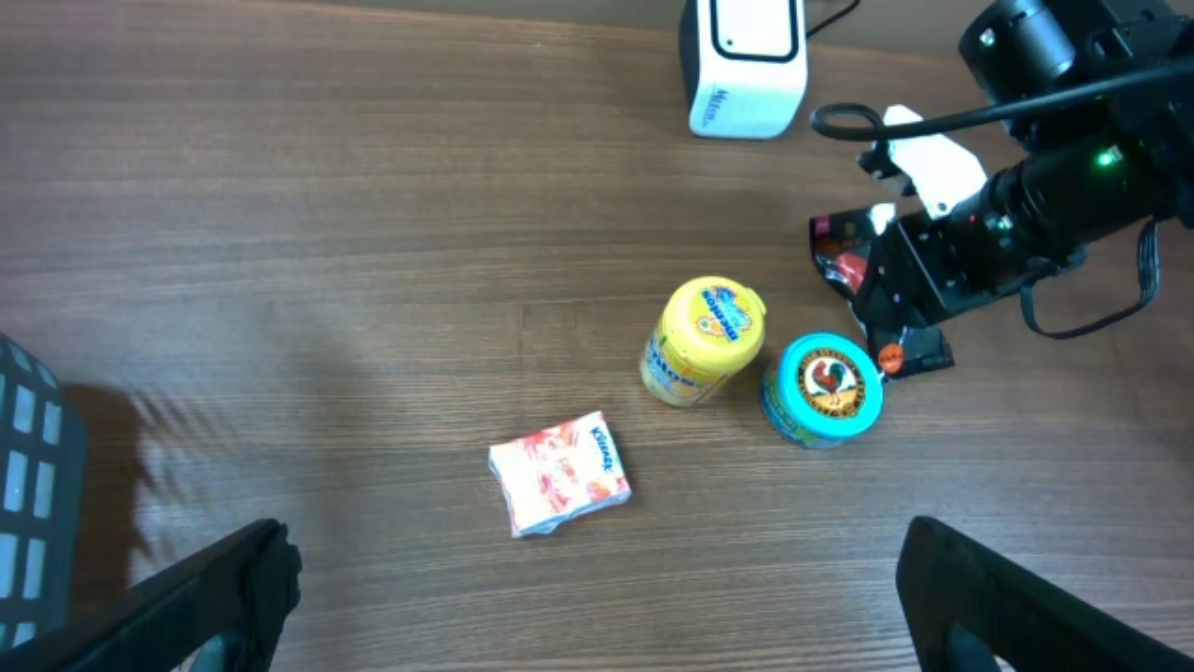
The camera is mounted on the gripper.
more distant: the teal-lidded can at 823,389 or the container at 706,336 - the teal-lidded can
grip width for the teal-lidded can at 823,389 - 8.0 centimetres
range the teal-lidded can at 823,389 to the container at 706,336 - 11.5 centimetres
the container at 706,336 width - 5.2 centimetres
